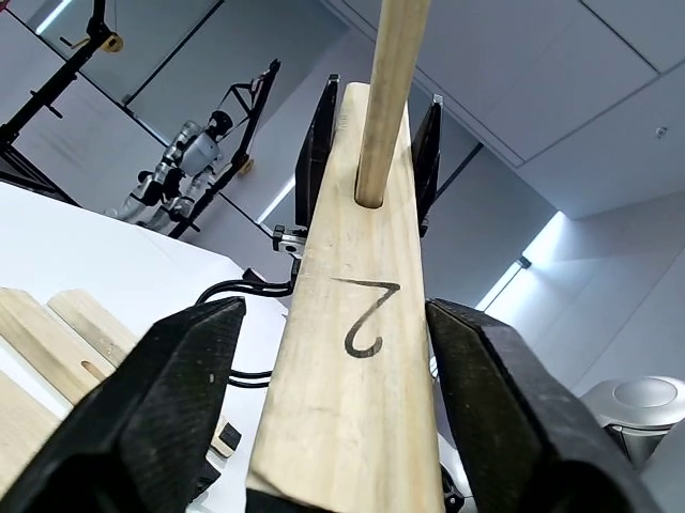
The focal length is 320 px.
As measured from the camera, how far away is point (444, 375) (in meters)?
0.085

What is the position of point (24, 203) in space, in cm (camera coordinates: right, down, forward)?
(-46.4, -11.2, 46.9)

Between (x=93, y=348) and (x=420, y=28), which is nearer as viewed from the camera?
(x=420, y=28)

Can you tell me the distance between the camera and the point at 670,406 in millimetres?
216

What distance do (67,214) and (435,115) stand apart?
2.153 feet

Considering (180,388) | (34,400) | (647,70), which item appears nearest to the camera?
(180,388)

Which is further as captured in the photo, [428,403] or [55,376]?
[55,376]

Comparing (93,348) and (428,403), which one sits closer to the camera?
(428,403)

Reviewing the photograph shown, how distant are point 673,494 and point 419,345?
202mm

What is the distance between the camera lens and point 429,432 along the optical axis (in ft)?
0.228

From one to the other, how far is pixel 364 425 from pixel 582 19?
1997 millimetres

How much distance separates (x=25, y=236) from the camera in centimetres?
40.3

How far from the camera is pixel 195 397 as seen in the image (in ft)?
0.227

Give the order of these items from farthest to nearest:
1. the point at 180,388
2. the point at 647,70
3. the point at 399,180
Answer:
the point at 647,70, the point at 399,180, the point at 180,388

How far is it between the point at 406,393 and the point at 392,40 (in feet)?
0.289

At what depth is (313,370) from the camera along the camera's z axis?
0.250ft

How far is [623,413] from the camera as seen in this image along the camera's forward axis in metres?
0.230

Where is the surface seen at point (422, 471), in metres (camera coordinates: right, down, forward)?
(0.017, 0.042, 0.071)

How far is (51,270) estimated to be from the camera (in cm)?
38.7

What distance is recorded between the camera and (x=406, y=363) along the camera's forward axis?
0.085 metres

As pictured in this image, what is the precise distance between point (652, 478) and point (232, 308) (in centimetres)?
25.2

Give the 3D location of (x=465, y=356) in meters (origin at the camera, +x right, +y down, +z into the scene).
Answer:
(0.029, 0.018, 0.076)
